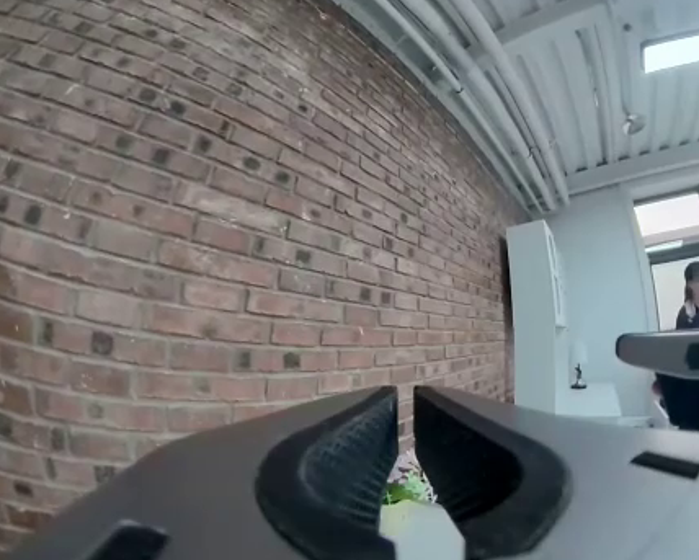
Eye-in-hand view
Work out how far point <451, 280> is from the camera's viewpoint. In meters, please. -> Around 0.962 meters
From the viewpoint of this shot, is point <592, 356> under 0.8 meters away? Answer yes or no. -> No
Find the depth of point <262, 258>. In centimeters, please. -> Around 52.2 centimeters
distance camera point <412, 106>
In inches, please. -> Around 37.6 inches
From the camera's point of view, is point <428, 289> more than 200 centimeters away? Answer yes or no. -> No
